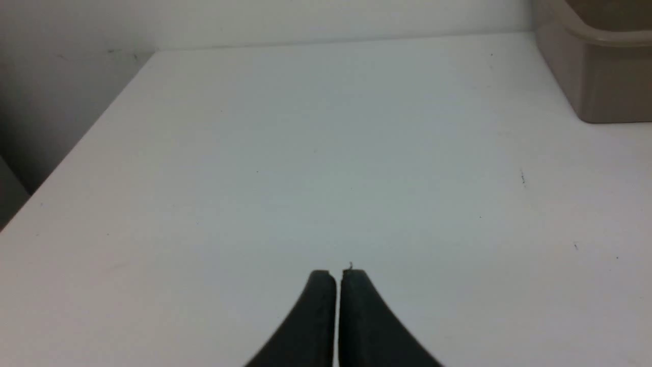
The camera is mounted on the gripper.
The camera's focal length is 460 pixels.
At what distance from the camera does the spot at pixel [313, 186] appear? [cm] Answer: 36.1 centimetres.
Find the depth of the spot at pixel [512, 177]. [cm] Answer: 35.2 centimetres.
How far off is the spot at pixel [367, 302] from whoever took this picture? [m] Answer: 0.096 metres.
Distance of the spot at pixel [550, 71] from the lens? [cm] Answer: 46.8 centimetres.
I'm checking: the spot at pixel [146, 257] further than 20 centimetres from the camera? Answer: Yes.
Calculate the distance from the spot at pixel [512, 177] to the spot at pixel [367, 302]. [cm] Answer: 29.0 centimetres.
